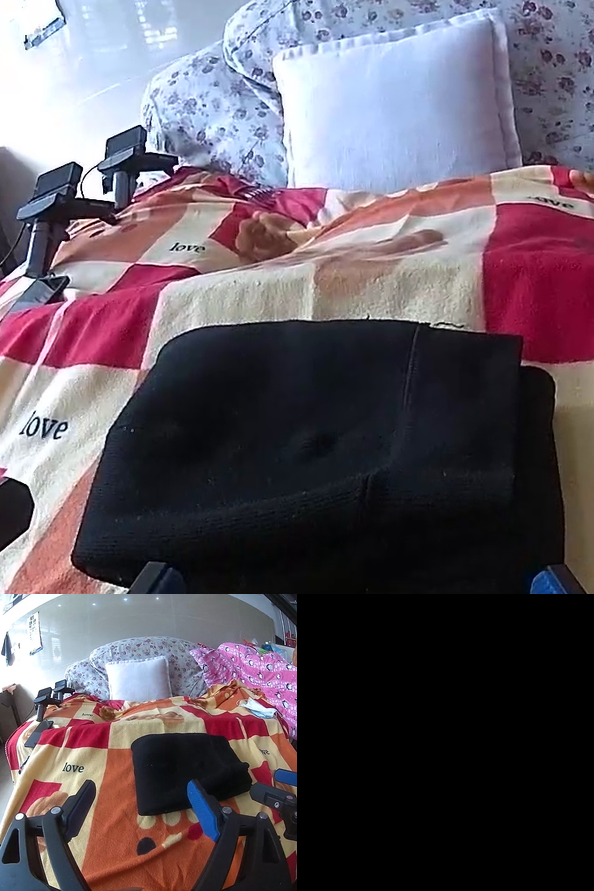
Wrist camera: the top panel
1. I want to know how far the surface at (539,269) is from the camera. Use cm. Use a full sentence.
The camera sees the surface at (539,269) at a depth of 29.5 cm.
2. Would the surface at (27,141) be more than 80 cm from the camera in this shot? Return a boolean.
True
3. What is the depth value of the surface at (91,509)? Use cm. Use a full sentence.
The estimated depth of the surface at (91,509) from the camera is 22.5 cm.
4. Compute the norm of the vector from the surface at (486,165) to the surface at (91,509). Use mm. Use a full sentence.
The distance from the surface at (486,165) to the surface at (91,509) is 698 mm.
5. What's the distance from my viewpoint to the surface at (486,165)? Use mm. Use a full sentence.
In camera coordinates, the surface at (486,165) has a depth of 740 mm.
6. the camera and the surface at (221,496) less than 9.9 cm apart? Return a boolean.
False
